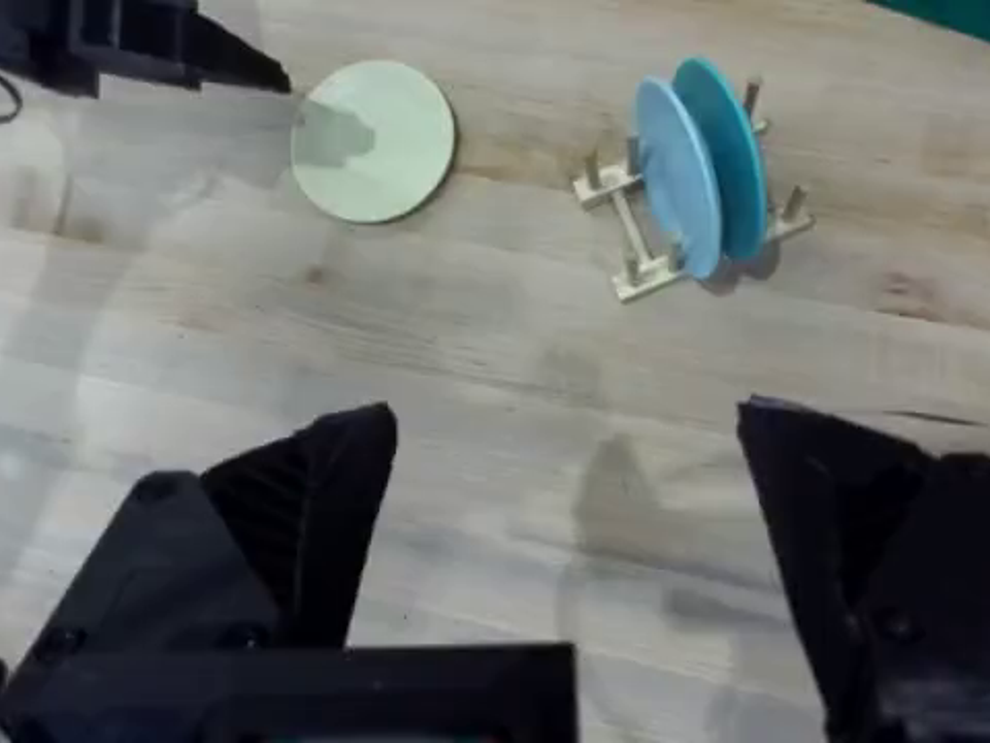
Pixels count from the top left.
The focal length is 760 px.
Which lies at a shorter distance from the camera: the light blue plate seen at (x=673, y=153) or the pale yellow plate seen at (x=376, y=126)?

the light blue plate

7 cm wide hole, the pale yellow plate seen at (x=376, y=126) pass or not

nope

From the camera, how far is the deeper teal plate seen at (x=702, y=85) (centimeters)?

approx. 39.2 cm

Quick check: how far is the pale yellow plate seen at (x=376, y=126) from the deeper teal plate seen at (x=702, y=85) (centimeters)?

approx. 23.6 cm

